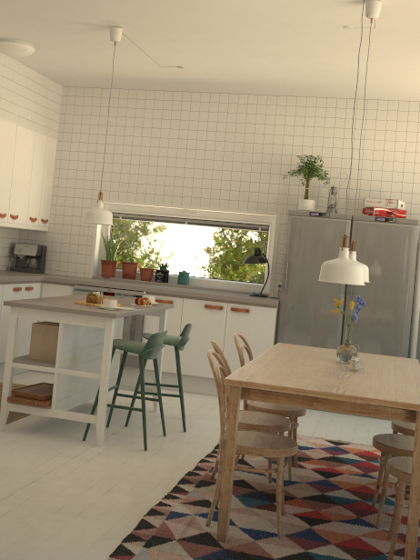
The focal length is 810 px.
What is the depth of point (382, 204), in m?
7.29
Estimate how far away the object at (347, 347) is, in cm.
458.9
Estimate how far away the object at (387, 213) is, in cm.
732.1
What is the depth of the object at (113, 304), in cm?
572.9
